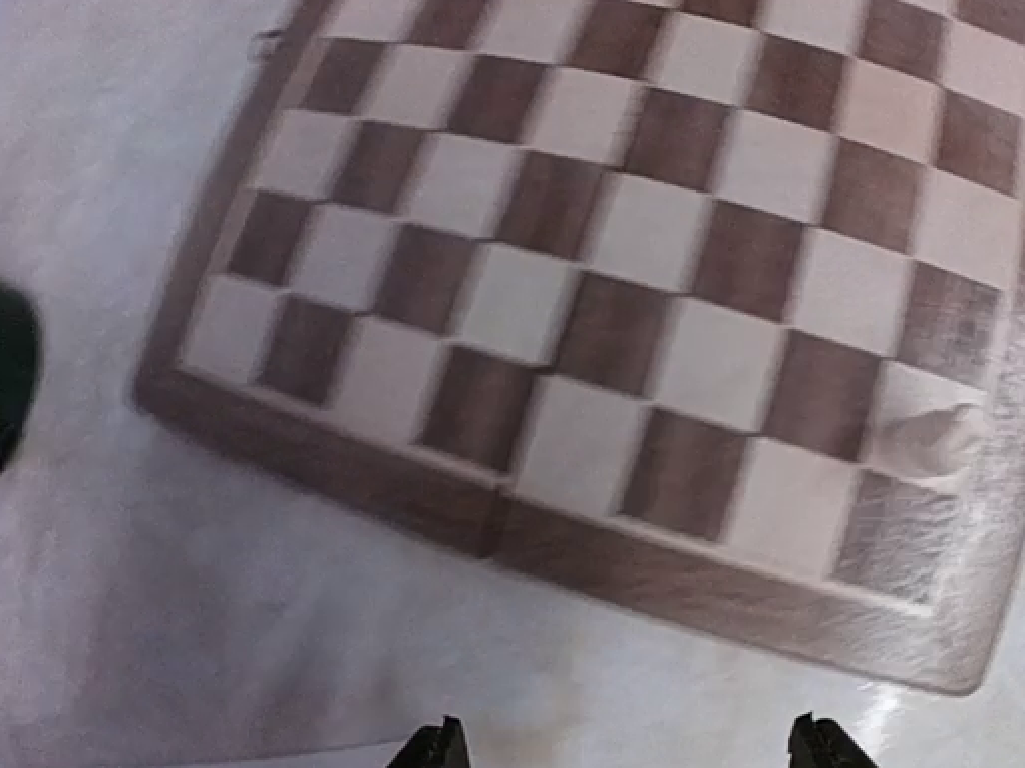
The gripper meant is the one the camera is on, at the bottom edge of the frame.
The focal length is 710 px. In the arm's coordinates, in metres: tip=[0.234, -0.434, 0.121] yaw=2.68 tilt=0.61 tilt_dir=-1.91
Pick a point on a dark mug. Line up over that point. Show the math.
Dark mug: at (7, 333)
Where the gripper would land: (658, 632)
Offset right in the picture ≈ -0.264 m
Offset up in the picture ≈ 0.103 m
Picture right, in the arm's axes = (cos(yaw), sin(yaw)) = (cos(2.68), sin(2.68)) = (-0.895, 0.445)
Picture up, in the arm's axes = (-sin(yaw), cos(yaw)) = (-0.445, -0.895)
Move = offset right * picture right + offset up * picture up = -0.264 * (-0.895, 0.445) + 0.103 * (-0.445, -0.895) = (0.190, -0.210) m
New position = tip + move = (0.234, -0.434) + (0.190, -0.210) = (0.424, -0.644) m
Length of the move = sqrt(0.190^2 + (-0.210)^2) = 0.283 m
Lined up already (within 0.02 m)? 0.283 >= 0.02, so no
